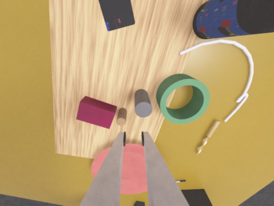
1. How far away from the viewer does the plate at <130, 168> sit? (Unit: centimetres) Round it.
38 centimetres
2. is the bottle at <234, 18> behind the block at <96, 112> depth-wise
no
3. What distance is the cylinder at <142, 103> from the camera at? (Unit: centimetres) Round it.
21 centimetres
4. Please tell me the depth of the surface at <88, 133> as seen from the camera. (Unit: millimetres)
326 millimetres
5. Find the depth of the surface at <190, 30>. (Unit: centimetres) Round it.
23 centimetres
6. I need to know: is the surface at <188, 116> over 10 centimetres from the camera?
yes
